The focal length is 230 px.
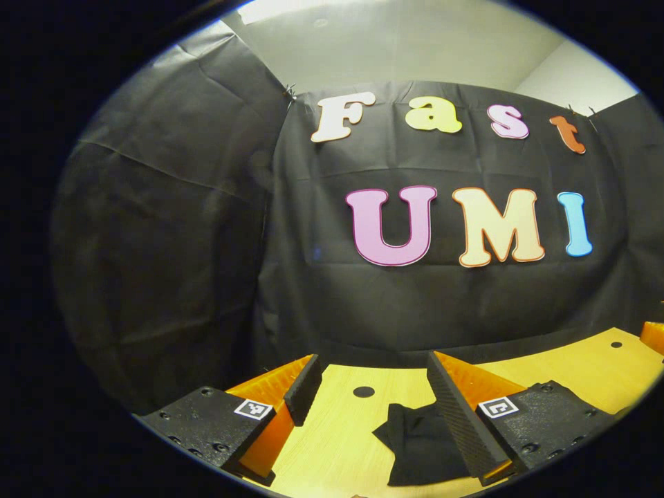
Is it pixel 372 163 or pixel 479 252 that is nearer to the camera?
pixel 479 252

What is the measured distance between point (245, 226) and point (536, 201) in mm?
1030

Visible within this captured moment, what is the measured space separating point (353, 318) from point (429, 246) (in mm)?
385

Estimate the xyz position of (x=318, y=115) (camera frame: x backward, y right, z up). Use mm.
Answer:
(-852, -99, 707)

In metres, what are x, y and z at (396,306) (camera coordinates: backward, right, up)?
(-0.678, 0.209, -0.216)

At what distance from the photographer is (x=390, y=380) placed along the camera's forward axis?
0.445 meters

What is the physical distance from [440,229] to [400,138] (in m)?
0.428

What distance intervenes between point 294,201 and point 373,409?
835 mm

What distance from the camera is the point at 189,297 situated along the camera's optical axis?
0.434 m

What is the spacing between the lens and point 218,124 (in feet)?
1.617

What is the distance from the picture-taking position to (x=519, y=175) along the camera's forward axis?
1.733 ft

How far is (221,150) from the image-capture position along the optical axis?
1.778 ft

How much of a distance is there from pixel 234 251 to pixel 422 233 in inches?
23.81

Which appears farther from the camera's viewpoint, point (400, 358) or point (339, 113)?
point (339, 113)

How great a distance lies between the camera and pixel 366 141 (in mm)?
762

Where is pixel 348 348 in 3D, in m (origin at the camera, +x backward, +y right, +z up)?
(-0.733, 0.048, -0.419)

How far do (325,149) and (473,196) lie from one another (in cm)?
61.5

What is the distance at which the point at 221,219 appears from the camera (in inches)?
23.11

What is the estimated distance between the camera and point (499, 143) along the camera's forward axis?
21.85 inches

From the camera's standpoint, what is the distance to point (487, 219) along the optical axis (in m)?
0.572

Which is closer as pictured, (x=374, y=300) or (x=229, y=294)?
(x=229, y=294)
